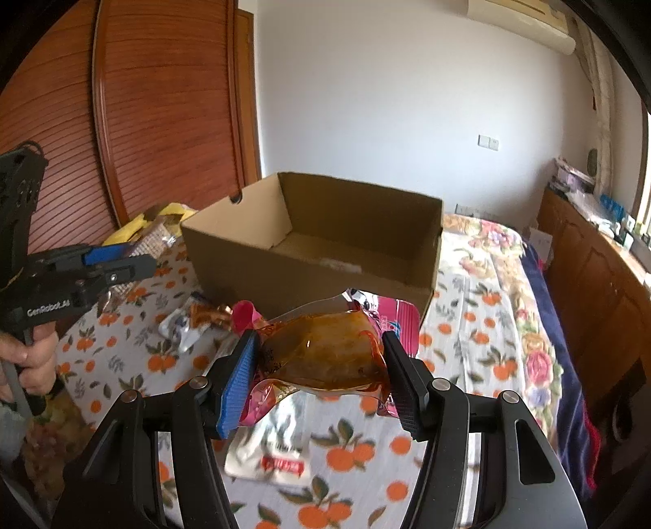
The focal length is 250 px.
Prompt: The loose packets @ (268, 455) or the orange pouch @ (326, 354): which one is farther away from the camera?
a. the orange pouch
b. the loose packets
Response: b. the loose packets

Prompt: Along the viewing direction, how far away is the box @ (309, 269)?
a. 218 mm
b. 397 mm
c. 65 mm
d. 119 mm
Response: a. 218 mm

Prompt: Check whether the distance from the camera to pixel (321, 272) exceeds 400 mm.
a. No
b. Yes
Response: a. No

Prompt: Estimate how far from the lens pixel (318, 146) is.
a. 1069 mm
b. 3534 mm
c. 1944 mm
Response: c. 1944 mm

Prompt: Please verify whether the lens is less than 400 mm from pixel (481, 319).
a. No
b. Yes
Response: b. Yes

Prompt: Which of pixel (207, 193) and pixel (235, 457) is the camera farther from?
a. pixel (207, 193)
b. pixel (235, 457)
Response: a. pixel (207, 193)

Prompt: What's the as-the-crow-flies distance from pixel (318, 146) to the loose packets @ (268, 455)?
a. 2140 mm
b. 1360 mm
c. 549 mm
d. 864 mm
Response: a. 2140 mm

